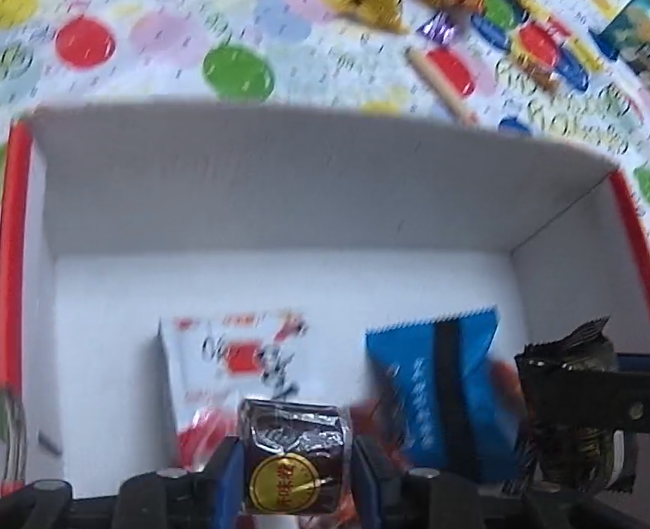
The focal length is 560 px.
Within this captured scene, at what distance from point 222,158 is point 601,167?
0.188m

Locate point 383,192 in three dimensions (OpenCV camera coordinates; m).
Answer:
(0.028, -0.034, 0.264)

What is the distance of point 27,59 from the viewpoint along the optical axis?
295 millimetres

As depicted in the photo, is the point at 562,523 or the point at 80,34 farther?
the point at 80,34

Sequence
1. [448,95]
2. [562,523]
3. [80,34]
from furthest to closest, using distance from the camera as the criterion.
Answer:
[448,95] > [80,34] > [562,523]

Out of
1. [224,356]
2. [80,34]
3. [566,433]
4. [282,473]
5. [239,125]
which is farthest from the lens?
[80,34]

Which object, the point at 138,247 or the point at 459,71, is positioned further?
the point at 459,71

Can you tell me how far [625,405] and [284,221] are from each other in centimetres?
17.7

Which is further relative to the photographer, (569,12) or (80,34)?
(569,12)

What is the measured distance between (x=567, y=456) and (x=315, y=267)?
0.544ft

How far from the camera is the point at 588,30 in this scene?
530 mm

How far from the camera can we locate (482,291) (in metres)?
0.332

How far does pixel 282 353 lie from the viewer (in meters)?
0.237

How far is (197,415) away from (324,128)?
12.2cm

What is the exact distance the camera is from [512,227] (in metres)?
0.318

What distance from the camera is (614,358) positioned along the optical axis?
0.178 m

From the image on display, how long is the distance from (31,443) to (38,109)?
0.360 ft

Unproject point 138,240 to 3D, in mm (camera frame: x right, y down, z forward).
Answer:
(-89, -12, 259)

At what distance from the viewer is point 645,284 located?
24.2cm

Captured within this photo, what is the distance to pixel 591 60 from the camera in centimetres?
47.3

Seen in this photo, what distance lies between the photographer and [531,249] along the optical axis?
33.1 cm

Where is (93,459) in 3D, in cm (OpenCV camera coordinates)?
(-10.3, 8.6, 22.5)

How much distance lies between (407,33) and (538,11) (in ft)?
0.568
